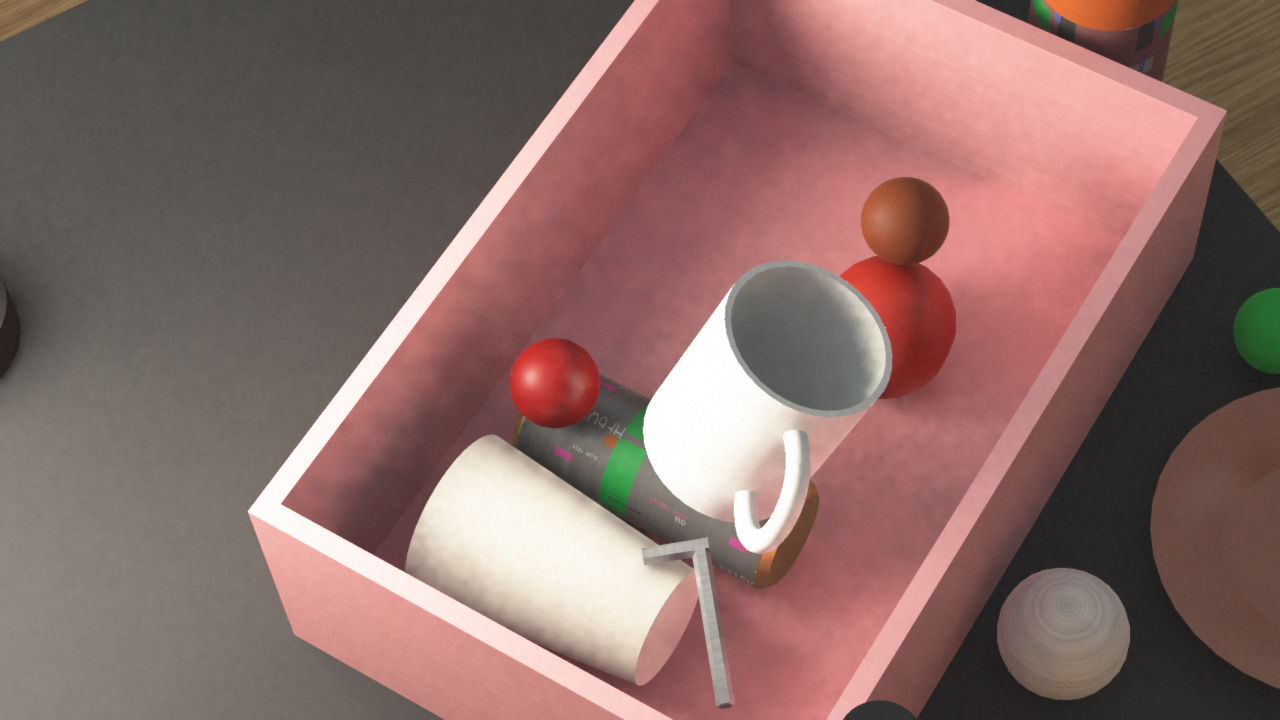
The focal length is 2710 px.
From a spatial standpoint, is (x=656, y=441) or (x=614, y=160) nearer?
(x=656, y=441)

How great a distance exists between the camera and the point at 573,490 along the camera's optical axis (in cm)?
117.8

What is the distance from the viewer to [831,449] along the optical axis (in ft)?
3.696

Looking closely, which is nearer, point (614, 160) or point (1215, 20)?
point (614, 160)

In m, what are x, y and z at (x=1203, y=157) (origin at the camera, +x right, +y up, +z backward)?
(0.248, 0.089, -1.192)

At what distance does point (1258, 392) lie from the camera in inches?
48.71

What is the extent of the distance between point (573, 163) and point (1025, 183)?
22.7 cm

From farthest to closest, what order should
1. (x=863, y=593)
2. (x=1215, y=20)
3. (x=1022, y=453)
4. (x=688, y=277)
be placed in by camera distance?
(x=1215, y=20) > (x=688, y=277) > (x=863, y=593) > (x=1022, y=453)

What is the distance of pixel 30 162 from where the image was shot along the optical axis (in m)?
1.358

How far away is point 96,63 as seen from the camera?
1.388 metres

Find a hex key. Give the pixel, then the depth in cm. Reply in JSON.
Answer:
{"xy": [707, 605], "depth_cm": 113.3}

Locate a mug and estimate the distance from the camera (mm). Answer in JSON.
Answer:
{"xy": [747, 426], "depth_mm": 1103}

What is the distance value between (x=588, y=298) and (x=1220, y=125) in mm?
308

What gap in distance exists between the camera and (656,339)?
1284 mm

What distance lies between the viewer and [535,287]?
4.144 feet

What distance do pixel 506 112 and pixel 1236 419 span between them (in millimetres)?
392

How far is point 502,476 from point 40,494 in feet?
0.787

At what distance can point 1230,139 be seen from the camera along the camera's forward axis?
80.88 inches

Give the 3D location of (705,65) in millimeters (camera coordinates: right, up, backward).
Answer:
(32, 145, -1333)
